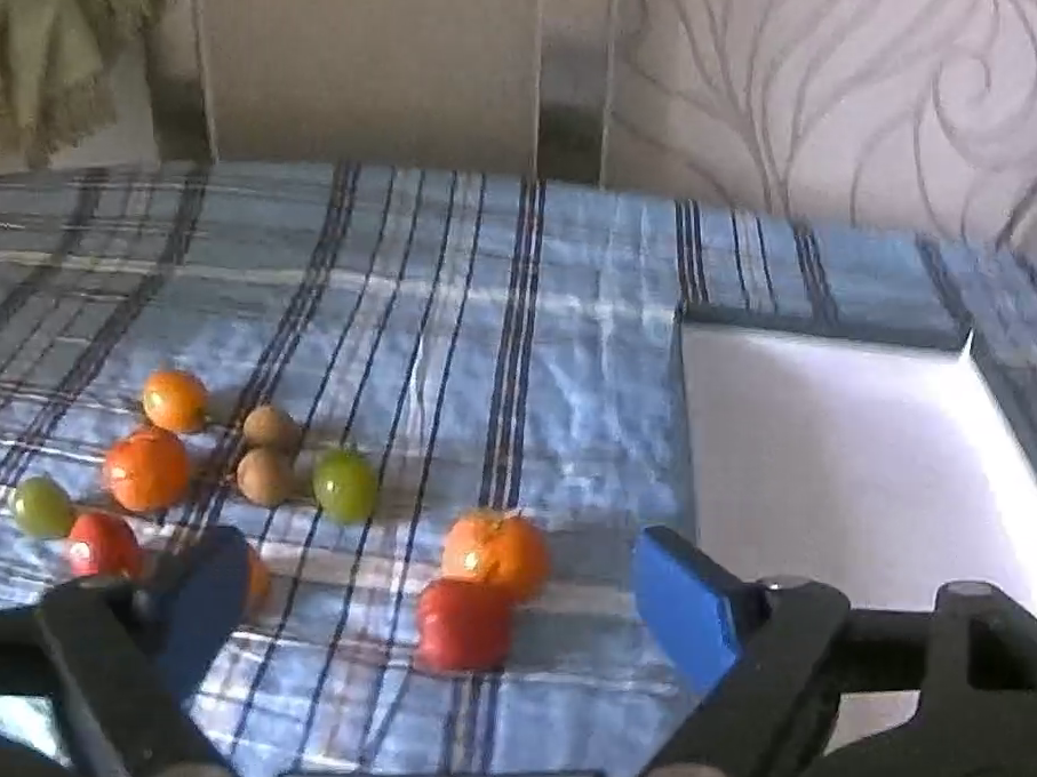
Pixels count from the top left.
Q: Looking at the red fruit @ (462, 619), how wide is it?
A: ~3.3 centimeters
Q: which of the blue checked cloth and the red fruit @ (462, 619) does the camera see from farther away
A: The blue checked cloth
